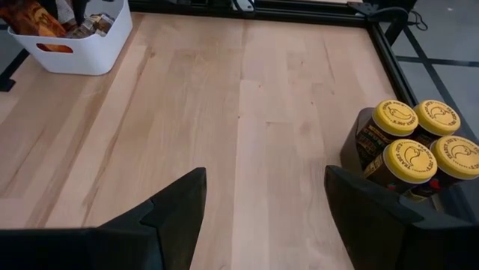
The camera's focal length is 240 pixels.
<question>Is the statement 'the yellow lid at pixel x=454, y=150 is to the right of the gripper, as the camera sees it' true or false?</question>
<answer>True.</answer>
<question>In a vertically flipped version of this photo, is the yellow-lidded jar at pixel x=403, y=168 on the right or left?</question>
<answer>Right.</answer>
